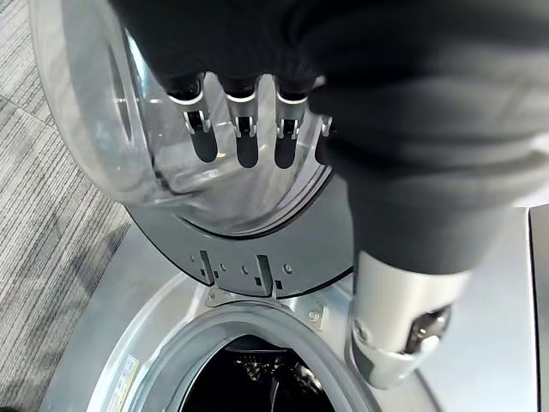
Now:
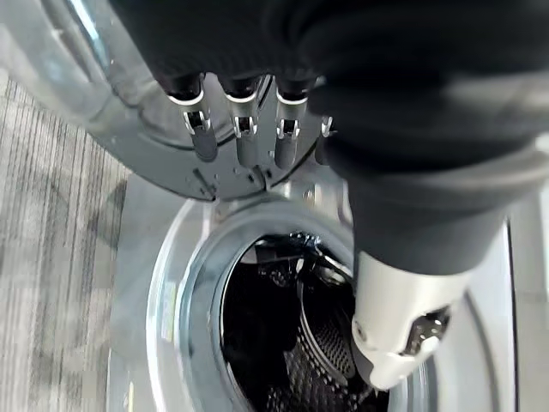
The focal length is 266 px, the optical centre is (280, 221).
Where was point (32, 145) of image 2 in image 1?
[51, 171]
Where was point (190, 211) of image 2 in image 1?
[182, 283]
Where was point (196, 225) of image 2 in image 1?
[184, 300]
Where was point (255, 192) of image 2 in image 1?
[258, 295]
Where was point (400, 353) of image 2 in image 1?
on the gripper
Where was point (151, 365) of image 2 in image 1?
out of view
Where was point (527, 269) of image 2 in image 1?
out of view
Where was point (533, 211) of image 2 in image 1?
out of view
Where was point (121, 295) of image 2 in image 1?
[75, 351]
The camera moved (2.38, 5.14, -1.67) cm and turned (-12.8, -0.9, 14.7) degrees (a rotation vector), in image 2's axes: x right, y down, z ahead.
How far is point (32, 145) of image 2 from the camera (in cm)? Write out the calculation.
In image 1: (51, 171)
Lens distortion: small
Without the rotation = (51, 171) rotated by (12.8, 0.9, -14.7) degrees = (36, 171)
Parallax in y = 171 - 145 = 26 px
Pixels from centre = 171 - 221 = -50 px
Depth = (focal length * move down - pixels from centre * move ahead) / parallax = (266 * 5.14 - (-50) * (-1.67)) / 26 = (1367.24 - 83.5) / 26 = 1283.74 / 26 = 49.4 cm
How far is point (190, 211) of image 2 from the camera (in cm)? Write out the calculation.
In image 1: (182, 283)
Lens distortion: small
Without the rotation = (182, 283) rotated by (12.8, 0.9, -14.7) degrees = (201, 244)
Parallax in y = 244 - 211 = 33 px
Pixels from centre = 244 - 221 = 23 px
Depth = (focal length * move down - pixels from centre * move ahead) / parallax = (266 * 5.14 - 23 * (-1.67)) / 33 = (1367.24 - (-38.41)) / 33 = 1405.65 / 33 = 42.6 cm
